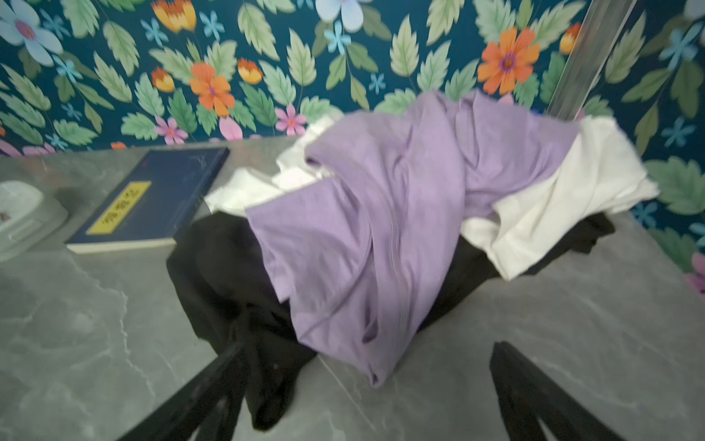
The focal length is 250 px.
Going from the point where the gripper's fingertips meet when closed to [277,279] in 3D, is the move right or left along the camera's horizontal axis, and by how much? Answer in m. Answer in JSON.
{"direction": "left", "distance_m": 0.067}

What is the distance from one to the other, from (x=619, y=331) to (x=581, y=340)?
3.1 centimetres

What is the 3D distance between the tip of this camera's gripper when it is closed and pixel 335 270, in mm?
101

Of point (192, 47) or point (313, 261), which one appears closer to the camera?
point (313, 261)

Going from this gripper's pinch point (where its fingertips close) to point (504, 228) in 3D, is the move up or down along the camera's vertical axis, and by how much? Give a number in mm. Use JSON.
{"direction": "up", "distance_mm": 38}

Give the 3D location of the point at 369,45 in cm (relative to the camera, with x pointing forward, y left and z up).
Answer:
(38.0, -0.1, 24.1)

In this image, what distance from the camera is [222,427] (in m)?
0.079

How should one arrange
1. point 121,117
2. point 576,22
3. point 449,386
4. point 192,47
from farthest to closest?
point 121,117 → point 192,47 → point 576,22 → point 449,386

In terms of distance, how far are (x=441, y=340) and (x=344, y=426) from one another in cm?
9.2

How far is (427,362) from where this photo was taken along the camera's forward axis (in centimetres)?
19.2

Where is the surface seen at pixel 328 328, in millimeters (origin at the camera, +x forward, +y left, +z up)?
(190, 30, -83)

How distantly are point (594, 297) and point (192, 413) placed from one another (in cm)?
28.2

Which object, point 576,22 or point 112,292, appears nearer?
point 112,292

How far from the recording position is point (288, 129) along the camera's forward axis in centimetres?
47.5

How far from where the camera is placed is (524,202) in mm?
221

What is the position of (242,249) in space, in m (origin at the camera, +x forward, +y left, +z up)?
(0.212, 0.108, -0.029)

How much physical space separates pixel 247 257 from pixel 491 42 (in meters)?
0.429

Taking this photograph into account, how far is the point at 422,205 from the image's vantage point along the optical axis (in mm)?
227

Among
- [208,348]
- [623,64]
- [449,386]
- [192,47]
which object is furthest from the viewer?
[192,47]

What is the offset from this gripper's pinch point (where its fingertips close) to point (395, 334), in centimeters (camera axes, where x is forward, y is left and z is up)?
(8.3, -2.0, -3.1)

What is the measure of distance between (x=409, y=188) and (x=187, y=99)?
0.453 meters

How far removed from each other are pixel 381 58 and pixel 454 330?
1.226ft

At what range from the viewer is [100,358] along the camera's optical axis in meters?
0.218

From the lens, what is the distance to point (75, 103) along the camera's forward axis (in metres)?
0.457

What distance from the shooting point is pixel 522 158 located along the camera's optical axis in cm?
23.7

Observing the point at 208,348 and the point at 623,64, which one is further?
the point at 623,64

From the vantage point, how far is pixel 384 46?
15.01 inches
